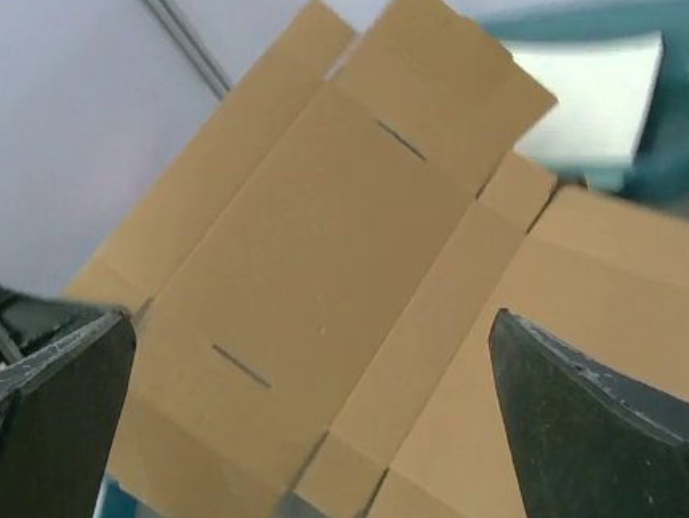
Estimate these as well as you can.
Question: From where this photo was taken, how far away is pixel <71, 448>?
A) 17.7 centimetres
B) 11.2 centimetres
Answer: B)

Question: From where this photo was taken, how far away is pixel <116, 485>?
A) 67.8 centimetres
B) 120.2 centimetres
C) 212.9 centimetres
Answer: A)

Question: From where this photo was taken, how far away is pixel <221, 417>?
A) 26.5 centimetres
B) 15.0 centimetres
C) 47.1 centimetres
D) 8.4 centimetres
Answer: C)

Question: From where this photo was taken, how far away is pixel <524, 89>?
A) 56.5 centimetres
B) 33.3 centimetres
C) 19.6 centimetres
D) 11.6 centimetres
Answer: A)

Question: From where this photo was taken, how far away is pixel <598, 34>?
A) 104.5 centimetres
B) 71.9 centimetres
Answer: B)

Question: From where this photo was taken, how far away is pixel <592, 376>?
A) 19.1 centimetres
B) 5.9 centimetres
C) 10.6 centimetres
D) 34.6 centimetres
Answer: C)

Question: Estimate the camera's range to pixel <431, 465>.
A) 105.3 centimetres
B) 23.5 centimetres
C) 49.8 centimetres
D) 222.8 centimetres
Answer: C)

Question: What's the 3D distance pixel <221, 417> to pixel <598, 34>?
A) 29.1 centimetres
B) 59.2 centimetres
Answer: B)

